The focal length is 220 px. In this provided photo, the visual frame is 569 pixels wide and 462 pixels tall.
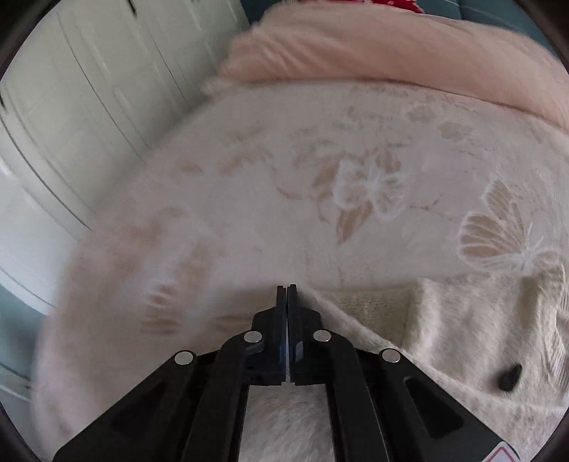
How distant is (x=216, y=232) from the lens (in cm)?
17.9

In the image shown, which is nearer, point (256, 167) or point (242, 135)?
point (256, 167)

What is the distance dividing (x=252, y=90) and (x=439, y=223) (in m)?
0.466

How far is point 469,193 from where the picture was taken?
13.5 centimetres

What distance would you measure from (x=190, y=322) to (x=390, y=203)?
17.0 cm

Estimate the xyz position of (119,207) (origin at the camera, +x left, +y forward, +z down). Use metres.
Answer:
(0.259, 0.270, -0.047)

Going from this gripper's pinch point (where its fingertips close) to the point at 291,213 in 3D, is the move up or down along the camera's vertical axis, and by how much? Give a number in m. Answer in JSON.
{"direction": "up", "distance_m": 0.055}

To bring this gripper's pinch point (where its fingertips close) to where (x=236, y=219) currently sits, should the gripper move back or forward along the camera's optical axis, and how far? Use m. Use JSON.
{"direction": "forward", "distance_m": 0.052}

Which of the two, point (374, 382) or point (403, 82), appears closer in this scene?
point (374, 382)

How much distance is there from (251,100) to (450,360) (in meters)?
0.464

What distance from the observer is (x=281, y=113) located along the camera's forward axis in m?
0.287

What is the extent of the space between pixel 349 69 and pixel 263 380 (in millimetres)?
466

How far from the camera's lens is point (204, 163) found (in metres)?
0.256

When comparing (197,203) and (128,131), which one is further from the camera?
(128,131)

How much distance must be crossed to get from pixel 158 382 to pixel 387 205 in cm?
17.1

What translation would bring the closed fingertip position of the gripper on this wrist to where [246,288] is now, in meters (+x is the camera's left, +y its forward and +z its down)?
(0.027, 0.013, -0.002)

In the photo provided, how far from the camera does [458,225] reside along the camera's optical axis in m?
0.125

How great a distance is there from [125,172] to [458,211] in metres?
1.106

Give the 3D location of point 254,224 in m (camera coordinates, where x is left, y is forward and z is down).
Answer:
(0.024, 0.173, -0.010)

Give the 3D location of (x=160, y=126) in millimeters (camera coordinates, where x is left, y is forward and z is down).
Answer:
(617, 863, -549)

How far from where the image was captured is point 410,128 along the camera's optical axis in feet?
0.662

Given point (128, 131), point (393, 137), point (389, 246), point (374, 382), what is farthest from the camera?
point (128, 131)

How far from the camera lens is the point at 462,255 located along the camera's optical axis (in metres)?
0.112

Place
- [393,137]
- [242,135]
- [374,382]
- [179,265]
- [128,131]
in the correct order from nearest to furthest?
[374,382] → [179,265] → [393,137] → [242,135] → [128,131]

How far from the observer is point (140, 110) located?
73.1cm

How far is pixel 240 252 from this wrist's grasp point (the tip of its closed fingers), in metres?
0.052

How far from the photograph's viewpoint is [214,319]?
134mm
